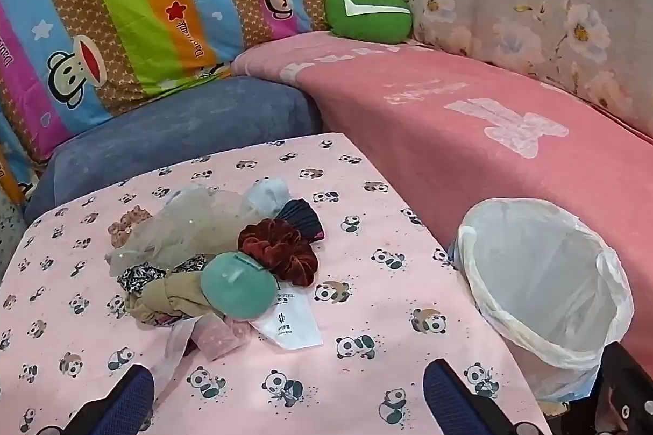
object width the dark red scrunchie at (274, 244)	82 mm
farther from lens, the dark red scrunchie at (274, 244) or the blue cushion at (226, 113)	The blue cushion
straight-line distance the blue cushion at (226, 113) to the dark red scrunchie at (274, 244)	601 mm
